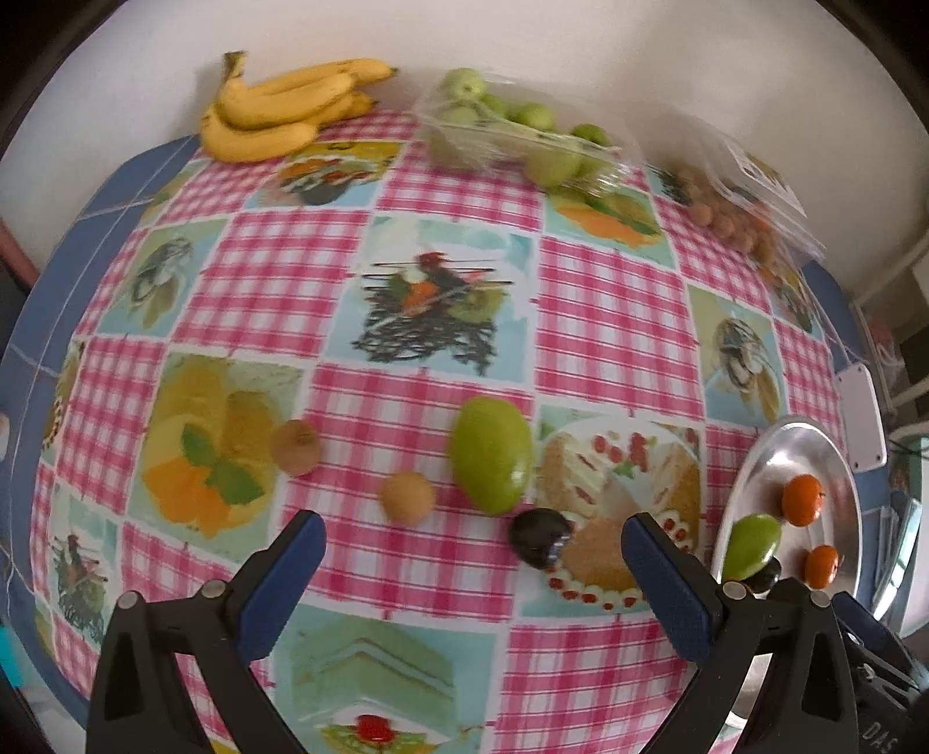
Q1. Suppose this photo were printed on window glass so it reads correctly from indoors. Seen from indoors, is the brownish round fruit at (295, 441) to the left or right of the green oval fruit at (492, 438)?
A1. left

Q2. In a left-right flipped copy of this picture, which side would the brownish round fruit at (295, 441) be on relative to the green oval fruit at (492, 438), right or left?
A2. right

